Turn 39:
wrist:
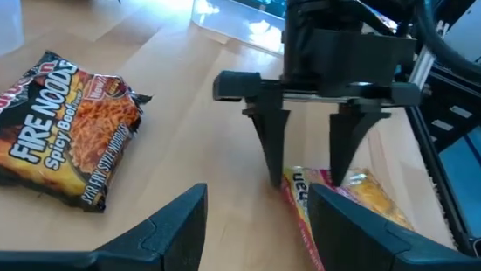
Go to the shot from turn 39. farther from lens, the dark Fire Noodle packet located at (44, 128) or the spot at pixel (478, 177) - The spot at pixel (478, 177).
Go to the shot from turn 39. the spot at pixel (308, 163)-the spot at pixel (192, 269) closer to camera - The spot at pixel (192, 269).
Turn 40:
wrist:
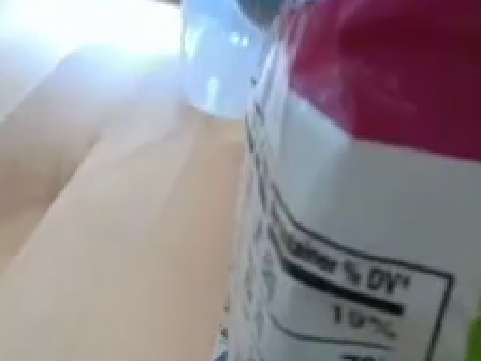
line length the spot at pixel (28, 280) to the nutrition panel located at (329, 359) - 25 centimetres.
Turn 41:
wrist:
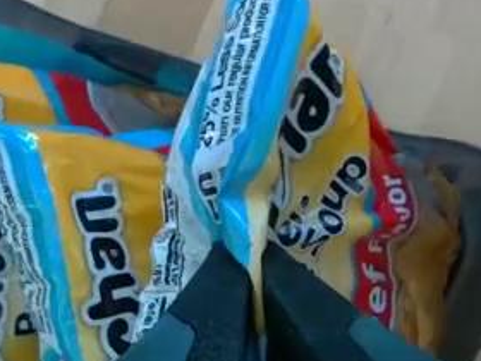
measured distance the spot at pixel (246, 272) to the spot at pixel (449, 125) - 13 centimetres.
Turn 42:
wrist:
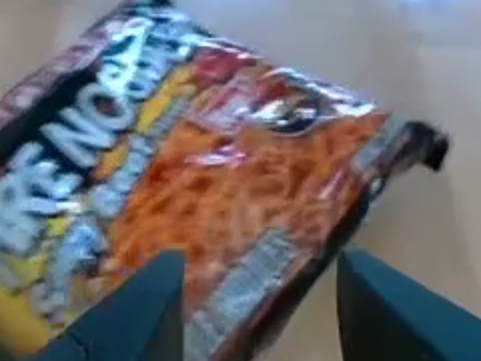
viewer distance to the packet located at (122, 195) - 16 centimetres.
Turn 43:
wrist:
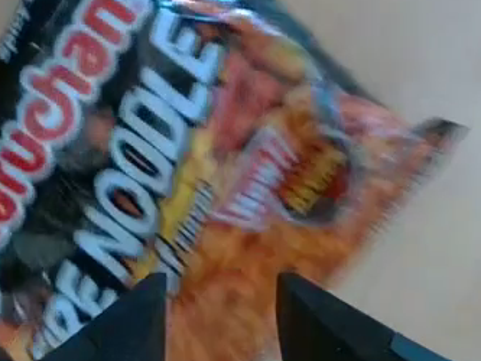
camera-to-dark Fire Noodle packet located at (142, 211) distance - 12 centimetres.
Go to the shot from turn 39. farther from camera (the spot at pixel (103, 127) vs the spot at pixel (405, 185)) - The spot at pixel (405, 185).
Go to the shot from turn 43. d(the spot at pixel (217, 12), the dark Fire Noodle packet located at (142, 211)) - 5 centimetres.
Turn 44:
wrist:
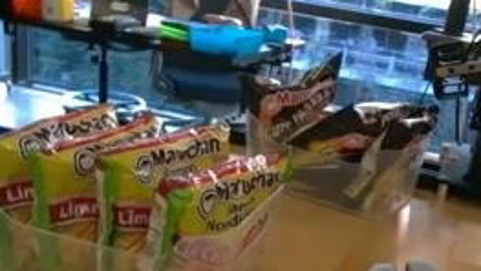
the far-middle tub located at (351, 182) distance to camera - 63 centimetres.
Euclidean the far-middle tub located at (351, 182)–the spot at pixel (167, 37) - 176 centimetres.
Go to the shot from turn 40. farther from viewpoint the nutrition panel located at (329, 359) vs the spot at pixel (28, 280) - The spot at pixel (28, 280).
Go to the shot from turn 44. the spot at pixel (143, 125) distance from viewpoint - 49 centimetres.
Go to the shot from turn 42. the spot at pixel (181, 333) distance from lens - 9 centimetres.
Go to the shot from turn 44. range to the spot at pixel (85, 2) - 245 centimetres.
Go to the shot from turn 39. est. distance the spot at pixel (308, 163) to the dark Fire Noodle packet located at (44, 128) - 26 centimetres.
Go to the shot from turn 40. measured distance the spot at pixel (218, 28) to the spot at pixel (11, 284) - 17 centimetres.
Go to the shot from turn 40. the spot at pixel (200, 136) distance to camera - 39 centimetres.
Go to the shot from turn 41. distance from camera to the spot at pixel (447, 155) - 20 centimetres.
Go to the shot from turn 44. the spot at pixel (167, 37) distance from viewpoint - 230 centimetres.
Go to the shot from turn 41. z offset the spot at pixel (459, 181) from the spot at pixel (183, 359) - 13 centimetres.
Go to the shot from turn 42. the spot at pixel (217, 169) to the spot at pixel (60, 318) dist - 6 centimetres.
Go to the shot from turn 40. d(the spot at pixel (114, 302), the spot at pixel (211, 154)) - 12 centimetres.
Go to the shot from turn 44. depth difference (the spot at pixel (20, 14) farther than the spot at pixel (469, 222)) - 172 centimetres.
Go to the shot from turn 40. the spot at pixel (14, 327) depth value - 27 centimetres.
